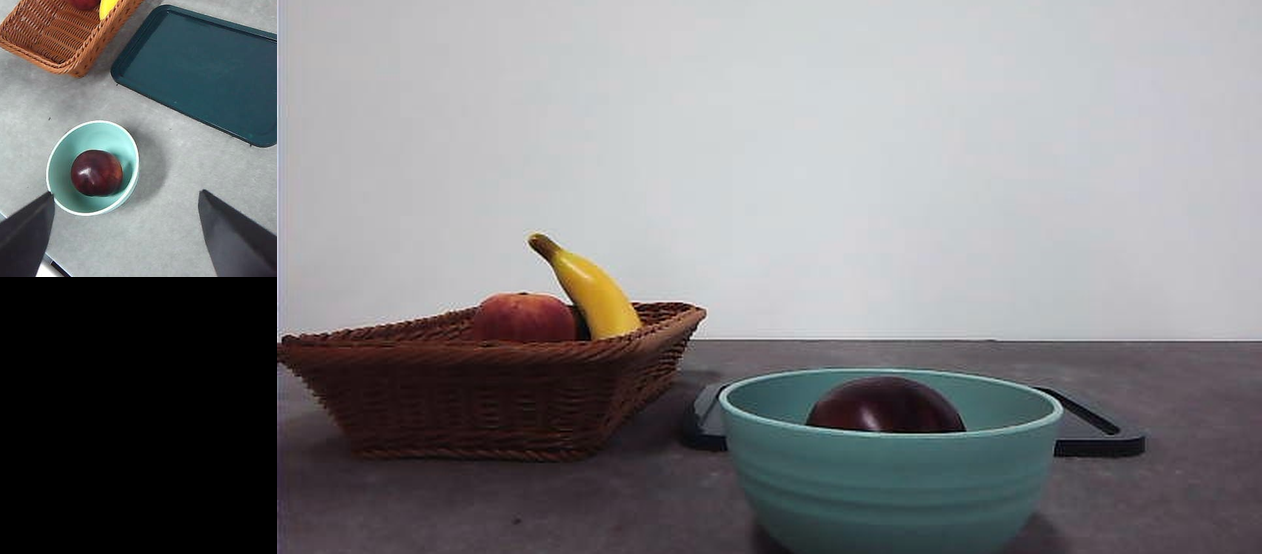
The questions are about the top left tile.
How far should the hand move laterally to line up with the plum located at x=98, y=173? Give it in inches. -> Left by 1.3 inches
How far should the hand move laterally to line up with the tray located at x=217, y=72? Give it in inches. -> Right by 5.2 inches
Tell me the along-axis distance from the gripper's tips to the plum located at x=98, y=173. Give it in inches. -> 7.8 inches
